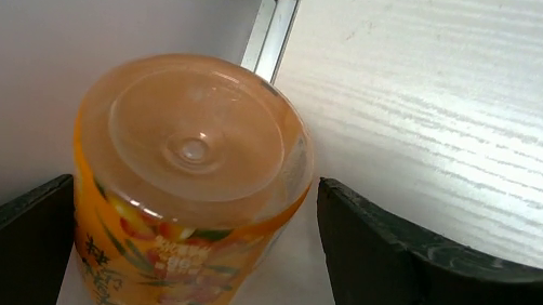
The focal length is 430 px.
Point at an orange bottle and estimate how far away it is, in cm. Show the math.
Location: (193, 154)
Edges: (76, 200), (304, 195)
Span in the image = √((304 − 76)² + (200 − 195)²) = 228 px
Physical span ≈ 6.4 cm
Depth = focal length × physical span / span in the image = 430 × 6.4 / 228 = 12.1 cm
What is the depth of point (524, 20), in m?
0.140
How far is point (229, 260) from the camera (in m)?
0.113
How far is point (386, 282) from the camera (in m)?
0.088
